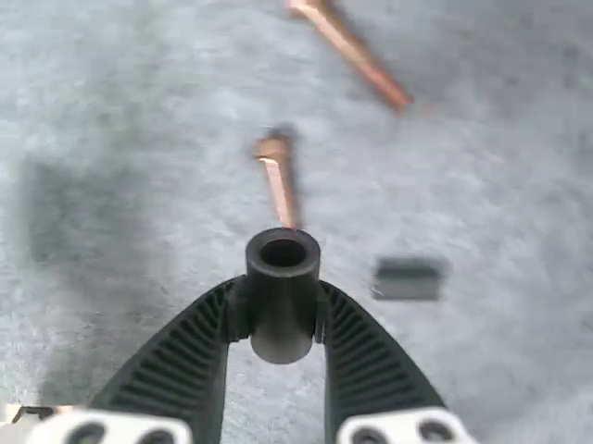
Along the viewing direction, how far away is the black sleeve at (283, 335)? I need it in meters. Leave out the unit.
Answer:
0.112
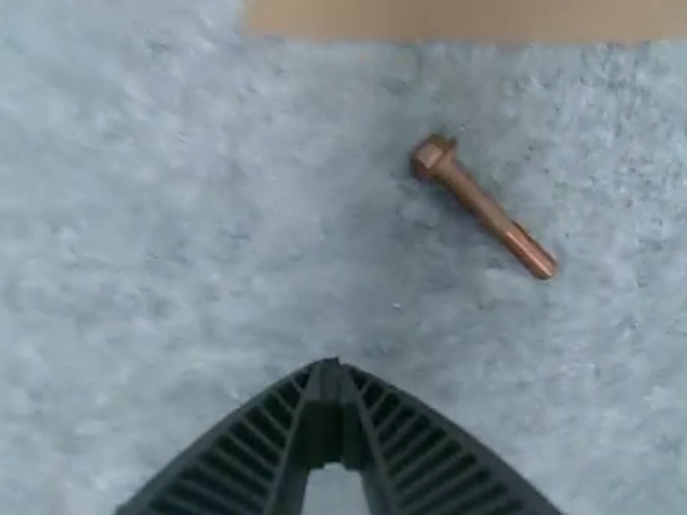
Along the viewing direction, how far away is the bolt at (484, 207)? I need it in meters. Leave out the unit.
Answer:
0.258
